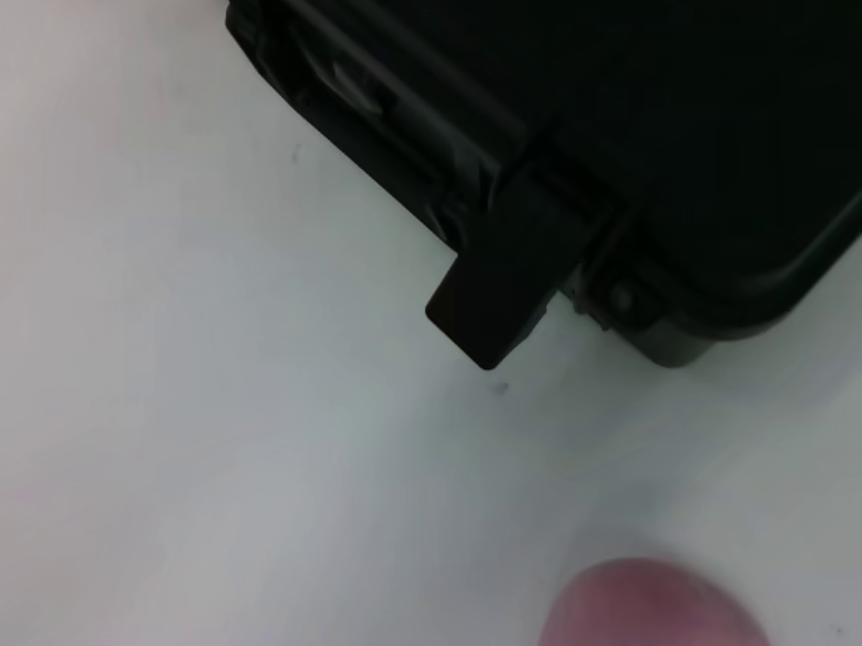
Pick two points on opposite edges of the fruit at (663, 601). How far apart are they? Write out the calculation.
Real size ~ 5.5 cm
Edge pixels: (554, 601), (737, 601)
Size in pixels = 737 - 554 = 183 px
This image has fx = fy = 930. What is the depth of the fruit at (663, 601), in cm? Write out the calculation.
Distance = focal length * real size / size in pixels = 930 * 5.5 / 183 = 28.0 cm
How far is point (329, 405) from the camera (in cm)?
33.0
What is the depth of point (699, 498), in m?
0.30
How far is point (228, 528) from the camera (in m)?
0.33
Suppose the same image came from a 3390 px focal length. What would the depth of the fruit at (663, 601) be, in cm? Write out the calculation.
Distance = focal length * real size / size in pixels = 3390 * 5.5 / 183 = 101.9 cm
